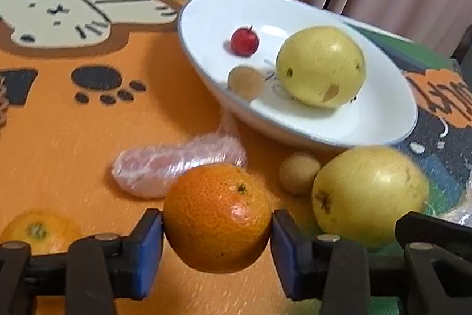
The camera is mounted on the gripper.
Which one is more in the foreground, the orange seen at (215, 207) or the small red fruit seen at (243, 43)? Answer in a sentence.
Answer:
The orange is the nearer one.
Give your best guess for how wide the orange seen at (215, 207) is. Answer in centimetres. Roughly is fine. Answer in a sentence.
Answer:
That'd be about 4 centimeters.
Estimate the distance that separates the small red fruit seen at (243, 43) and the orange seen at (215, 207). Answer in centimetres. Roughly is fine. Tell me briefly.
Answer:
24 centimeters
Compute the depth of the white plate seen at (382, 115) in camera coordinates. Answer in centimetres. Roughly is fine. Tell me briefly.
Answer:
Depth: 33 centimeters.
